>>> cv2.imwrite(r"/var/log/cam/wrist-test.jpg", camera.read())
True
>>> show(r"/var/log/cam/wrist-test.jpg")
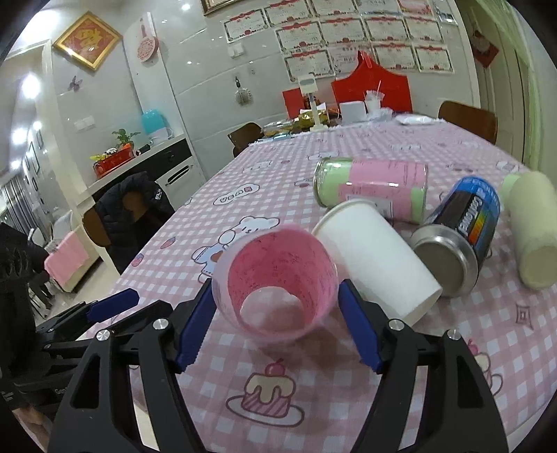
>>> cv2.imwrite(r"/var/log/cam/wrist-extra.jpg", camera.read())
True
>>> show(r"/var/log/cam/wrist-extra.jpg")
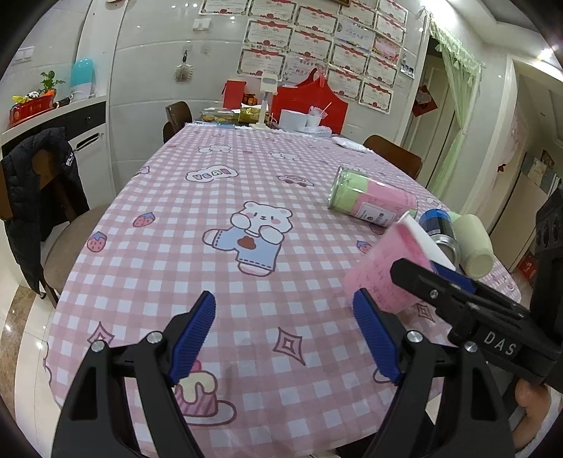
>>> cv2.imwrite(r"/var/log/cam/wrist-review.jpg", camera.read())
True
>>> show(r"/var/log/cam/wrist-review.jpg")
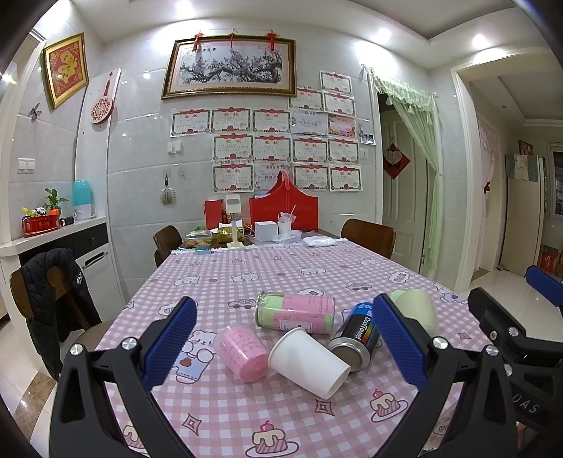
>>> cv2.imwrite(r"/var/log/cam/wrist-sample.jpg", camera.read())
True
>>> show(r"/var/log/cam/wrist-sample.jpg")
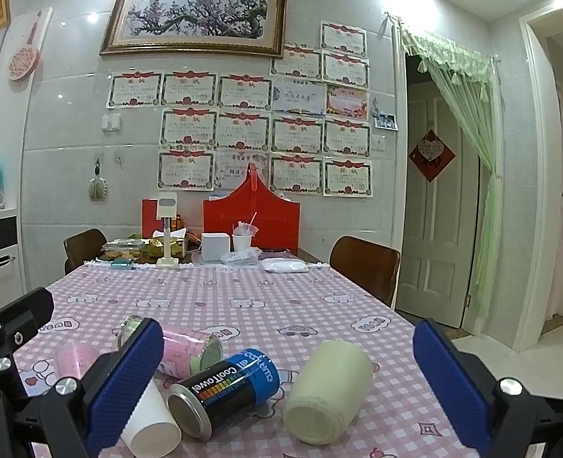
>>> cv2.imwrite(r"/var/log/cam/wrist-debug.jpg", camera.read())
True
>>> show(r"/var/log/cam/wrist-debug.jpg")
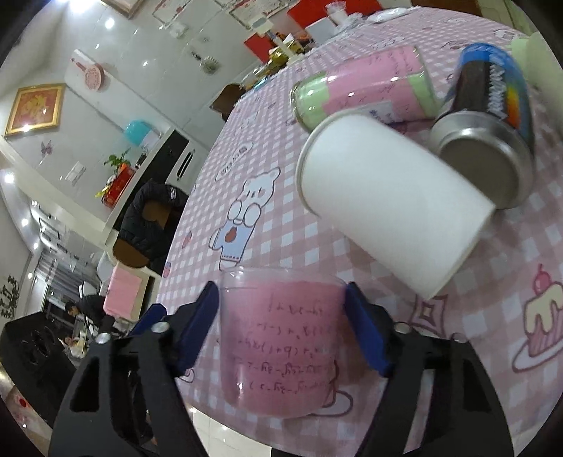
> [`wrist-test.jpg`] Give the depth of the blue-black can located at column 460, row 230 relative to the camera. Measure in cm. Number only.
10.2
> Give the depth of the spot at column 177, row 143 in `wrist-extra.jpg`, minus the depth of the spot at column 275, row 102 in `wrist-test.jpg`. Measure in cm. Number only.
-71.4
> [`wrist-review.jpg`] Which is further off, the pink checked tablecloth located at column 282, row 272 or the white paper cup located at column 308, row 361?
pink checked tablecloth
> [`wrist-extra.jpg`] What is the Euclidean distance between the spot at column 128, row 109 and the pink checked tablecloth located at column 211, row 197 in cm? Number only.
129.2
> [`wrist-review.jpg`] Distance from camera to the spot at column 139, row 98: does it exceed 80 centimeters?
yes
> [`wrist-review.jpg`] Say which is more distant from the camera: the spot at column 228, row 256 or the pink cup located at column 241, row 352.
spot at column 228, row 256
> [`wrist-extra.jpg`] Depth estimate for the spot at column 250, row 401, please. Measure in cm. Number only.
10.6
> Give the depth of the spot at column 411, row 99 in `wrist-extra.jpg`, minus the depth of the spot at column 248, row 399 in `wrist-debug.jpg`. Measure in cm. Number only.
115.9
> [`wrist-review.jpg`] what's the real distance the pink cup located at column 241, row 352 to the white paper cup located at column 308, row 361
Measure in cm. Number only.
8.5
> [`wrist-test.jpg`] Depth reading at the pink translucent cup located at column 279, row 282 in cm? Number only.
15.7
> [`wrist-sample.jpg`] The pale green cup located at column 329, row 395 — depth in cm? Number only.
25.5
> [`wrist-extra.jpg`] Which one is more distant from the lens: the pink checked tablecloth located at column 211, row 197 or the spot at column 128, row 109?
spot at column 128, row 109
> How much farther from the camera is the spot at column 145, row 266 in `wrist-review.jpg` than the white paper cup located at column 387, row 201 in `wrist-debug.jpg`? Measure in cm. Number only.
125.9
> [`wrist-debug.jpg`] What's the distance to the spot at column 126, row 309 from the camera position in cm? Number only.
204.6
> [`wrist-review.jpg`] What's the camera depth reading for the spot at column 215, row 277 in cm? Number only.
61.6
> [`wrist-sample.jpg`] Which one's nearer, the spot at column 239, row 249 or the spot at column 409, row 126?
spot at column 239, row 249
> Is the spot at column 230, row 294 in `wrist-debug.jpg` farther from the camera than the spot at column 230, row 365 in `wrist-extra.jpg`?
no
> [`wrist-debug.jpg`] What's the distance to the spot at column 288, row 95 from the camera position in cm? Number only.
40.3
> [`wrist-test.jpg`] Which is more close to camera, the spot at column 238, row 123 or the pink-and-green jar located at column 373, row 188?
pink-and-green jar located at column 373, row 188
